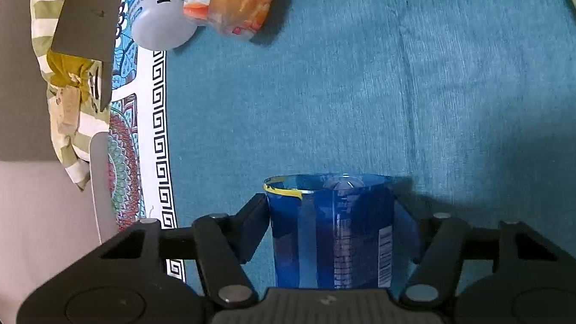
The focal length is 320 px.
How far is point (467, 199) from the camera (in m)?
0.150
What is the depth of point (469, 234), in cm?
8.6
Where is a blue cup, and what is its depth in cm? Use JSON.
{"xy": [330, 224], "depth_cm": 11.0}
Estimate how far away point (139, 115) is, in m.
0.296
